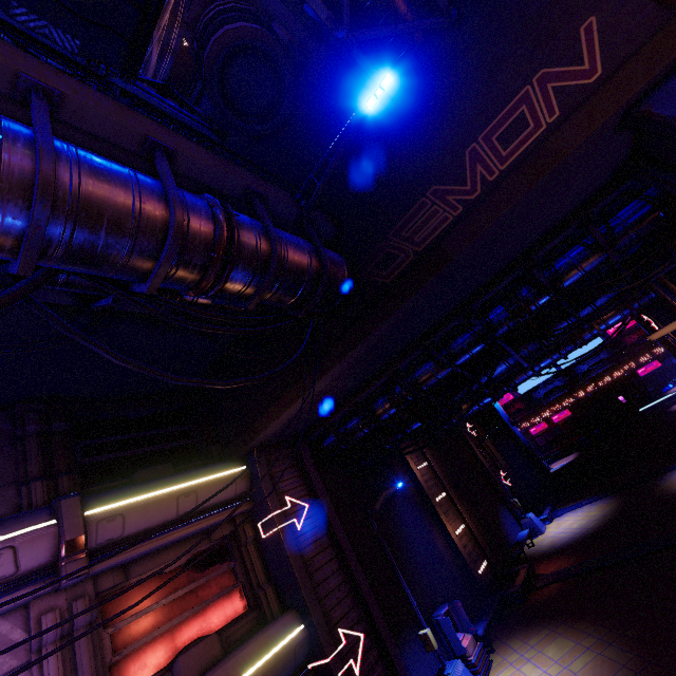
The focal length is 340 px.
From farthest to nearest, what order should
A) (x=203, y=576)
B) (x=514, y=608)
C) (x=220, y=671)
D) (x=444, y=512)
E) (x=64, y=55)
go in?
(x=444, y=512) > (x=514, y=608) > (x=203, y=576) > (x=220, y=671) > (x=64, y=55)

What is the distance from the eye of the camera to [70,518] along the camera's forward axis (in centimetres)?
754

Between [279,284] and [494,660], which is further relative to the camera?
[494,660]

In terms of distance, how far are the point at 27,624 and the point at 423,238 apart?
11.6m

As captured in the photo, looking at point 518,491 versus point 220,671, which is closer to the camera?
point 220,671

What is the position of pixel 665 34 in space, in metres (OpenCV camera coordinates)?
(5.03, -4.66, 5.18)

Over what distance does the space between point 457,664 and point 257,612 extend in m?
6.31

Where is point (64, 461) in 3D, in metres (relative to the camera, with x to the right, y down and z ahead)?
(-7.19, 3.24, 8.91)

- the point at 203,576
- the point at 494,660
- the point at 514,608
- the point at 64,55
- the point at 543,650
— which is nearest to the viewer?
the point at 64,55

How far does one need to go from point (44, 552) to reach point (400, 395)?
10046mm

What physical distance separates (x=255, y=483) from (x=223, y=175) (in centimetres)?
915

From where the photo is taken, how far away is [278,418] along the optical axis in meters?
10.0

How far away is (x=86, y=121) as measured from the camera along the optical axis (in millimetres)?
4902

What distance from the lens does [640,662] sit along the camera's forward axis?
8.23 m

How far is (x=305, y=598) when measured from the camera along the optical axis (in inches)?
375

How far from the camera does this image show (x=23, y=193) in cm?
389

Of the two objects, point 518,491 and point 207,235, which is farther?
point 518,491

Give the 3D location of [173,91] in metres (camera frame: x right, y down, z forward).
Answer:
(-6.78, -10.18, 13.95)

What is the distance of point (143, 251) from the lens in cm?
503

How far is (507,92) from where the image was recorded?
6777 mm

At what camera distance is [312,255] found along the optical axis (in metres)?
7.74

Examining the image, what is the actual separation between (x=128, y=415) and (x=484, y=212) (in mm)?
11799

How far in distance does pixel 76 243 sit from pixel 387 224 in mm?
6271
